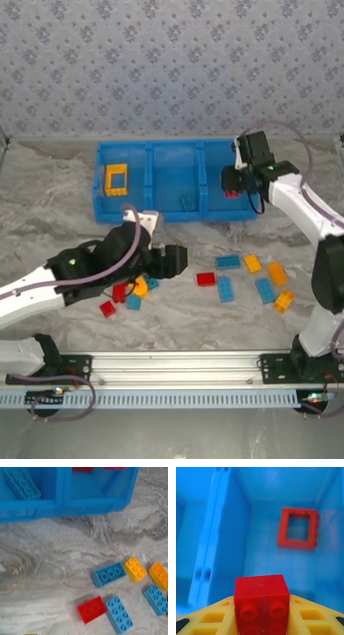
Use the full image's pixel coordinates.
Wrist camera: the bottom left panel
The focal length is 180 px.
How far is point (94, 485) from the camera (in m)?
0.419
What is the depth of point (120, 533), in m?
0.417
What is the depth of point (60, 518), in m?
0.354
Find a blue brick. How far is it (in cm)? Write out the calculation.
Pixel: (22, 482)
Endpoints: (12, 489), (31, 478)
Size in pixels = sqrt((31 - 12)^2 + (489 - 478)^2) = 22 px
True size: about 3.9 cm
Distance = focal length * true size / size in pixels = 180 * 3.9 / 22 = 31.9 cm
